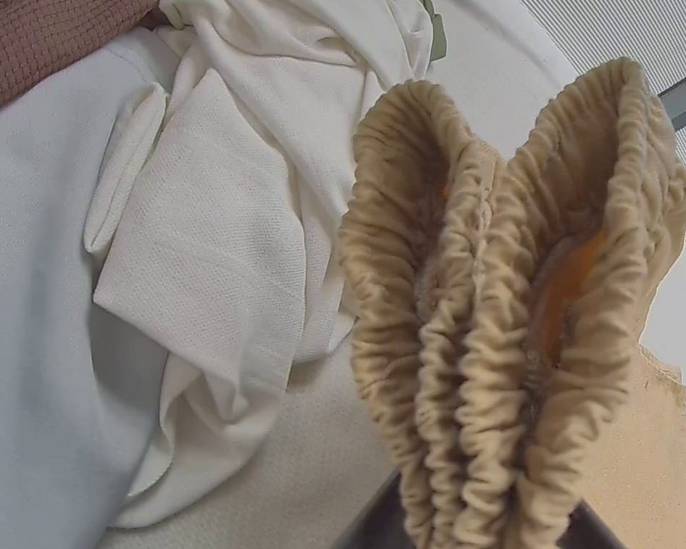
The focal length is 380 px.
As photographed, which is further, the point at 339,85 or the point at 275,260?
the point at 339,85

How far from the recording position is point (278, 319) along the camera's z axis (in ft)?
0.361

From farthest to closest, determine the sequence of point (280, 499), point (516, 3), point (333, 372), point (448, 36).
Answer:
point (516, 3) > point (448, 36) > point (333, 372) > point (280, 499)

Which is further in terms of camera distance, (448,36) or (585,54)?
(585,54)

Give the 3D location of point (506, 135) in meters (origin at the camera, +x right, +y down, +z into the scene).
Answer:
(0.142, -0.127, 0.301)

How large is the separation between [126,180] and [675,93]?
1.578 meters

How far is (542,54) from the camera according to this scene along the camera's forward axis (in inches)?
21.61

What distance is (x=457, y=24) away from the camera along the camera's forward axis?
0.347 metres

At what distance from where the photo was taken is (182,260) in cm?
9.4

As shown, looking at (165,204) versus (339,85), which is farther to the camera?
(339,85)

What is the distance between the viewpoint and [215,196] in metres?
0.100

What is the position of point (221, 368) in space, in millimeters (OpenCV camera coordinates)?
(-31, 23, 95)

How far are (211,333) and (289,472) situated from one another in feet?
0.189

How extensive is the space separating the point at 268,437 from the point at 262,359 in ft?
0.112

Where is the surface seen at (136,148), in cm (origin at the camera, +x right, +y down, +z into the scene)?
(-5.5, -3.0, 9.3)

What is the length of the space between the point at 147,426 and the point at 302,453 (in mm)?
51

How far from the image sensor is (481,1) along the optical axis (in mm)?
456

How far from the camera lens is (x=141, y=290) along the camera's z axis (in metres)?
0.089

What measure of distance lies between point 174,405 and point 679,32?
151.6cm

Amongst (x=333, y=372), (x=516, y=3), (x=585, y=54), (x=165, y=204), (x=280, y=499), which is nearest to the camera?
(x=165, y=204)

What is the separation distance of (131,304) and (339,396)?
8.0 centimetres

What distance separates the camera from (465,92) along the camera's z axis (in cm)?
28.8

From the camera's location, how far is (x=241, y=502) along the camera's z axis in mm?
110
